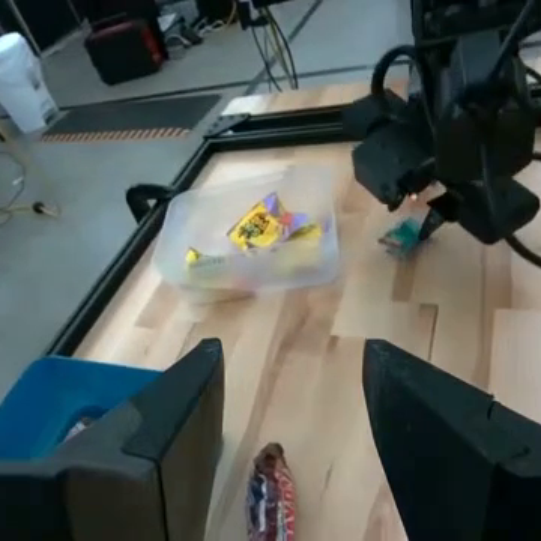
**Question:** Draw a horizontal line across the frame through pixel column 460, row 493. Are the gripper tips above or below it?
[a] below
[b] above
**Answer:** b

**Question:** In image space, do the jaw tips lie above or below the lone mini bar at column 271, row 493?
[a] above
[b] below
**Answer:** a

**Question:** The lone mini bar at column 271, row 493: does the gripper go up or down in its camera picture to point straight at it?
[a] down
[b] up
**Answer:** a

